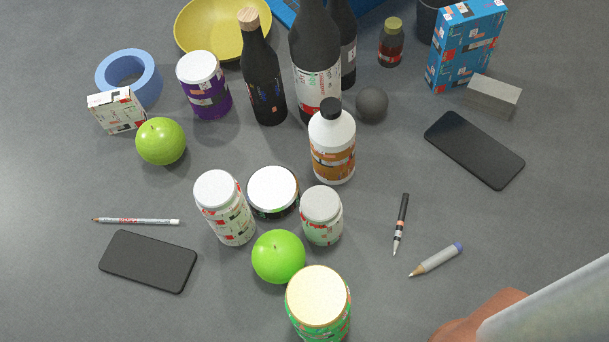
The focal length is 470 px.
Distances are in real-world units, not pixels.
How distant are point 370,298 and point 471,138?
12.53 inches

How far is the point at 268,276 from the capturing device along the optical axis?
25.89 inches

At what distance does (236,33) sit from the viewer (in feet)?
3.137

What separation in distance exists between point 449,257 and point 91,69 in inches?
29.97

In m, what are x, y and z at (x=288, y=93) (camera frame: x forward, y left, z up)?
(0.876, 0.030, 0.143)

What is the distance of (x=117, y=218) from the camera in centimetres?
77.1

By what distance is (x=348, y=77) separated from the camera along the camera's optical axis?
84.2cm

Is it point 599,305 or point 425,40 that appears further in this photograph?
point 425,40

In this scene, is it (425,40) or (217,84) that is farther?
(425,40)

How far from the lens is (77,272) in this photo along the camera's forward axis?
0.739 m

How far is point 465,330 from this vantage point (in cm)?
48.2

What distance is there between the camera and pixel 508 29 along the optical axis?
2.978 feet

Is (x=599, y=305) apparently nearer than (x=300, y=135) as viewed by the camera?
Yes

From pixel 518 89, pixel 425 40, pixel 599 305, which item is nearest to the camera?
pixel 599 305

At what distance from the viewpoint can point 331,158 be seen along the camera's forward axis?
0.701 meters

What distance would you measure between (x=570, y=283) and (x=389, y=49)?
2.049 ft

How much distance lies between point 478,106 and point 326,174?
11.65 inches

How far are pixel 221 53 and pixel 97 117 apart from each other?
10.44 inches

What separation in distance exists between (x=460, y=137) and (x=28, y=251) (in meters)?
0.729

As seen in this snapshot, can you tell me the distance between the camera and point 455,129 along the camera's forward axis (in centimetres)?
79.9

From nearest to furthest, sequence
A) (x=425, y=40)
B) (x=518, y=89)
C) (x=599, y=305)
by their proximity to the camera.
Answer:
(x=599, y=305), (x=518, y=89), (x=425, y=40)

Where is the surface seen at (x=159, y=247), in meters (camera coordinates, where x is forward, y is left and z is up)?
(0.739, 0.226, -0.119)

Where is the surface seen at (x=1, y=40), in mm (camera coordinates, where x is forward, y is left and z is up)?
(1009, 645, 279)
